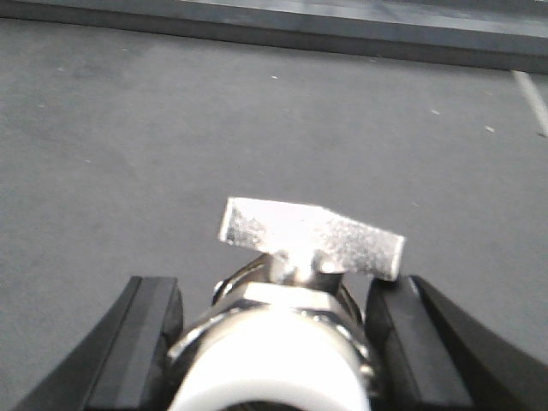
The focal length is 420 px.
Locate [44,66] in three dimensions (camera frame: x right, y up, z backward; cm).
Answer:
(-45.6, 25.0, -85.1)

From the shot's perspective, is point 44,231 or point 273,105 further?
point 273,105

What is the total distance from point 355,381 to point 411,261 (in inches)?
20.30

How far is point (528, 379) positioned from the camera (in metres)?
0.067

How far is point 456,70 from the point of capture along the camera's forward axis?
0.919m

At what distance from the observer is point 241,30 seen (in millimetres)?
941

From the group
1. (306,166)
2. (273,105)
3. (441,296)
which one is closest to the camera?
(441,296)

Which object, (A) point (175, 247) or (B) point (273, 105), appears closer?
(A) point (175, 247)

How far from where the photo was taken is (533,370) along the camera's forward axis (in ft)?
0.233

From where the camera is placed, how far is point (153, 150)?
692 mm

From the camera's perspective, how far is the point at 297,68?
89.4 centimetres

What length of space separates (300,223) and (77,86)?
2.702 ft

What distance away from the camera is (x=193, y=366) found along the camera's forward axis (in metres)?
0.083

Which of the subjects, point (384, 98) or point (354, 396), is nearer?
point (354, 396)

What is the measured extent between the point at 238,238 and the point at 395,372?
47mm

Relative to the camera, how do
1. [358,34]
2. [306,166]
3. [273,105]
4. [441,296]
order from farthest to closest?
1. [358,34]
2. [273,105]
3. [306,166]
4. [441,296]

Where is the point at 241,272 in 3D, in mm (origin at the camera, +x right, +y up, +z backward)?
(-9, -22, -116)

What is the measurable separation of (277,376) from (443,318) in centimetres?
3.8

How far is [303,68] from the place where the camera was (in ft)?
2.939

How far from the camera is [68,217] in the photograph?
1.911ft

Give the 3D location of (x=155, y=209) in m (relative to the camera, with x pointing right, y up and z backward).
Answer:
(-0.167, -0.025, -0.600)

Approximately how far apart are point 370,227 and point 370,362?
3.2 centimetres

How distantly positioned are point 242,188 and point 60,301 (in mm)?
280
